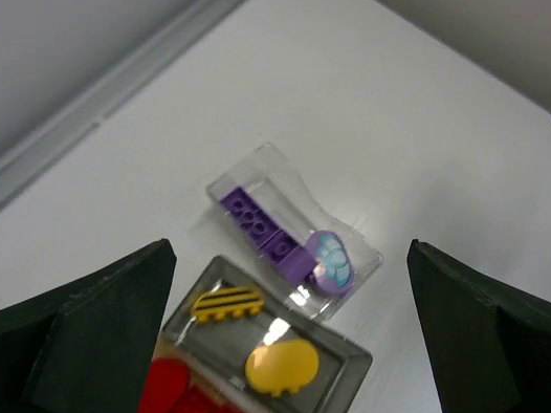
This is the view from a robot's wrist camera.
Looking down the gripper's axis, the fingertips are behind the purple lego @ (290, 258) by 12.2 cm.
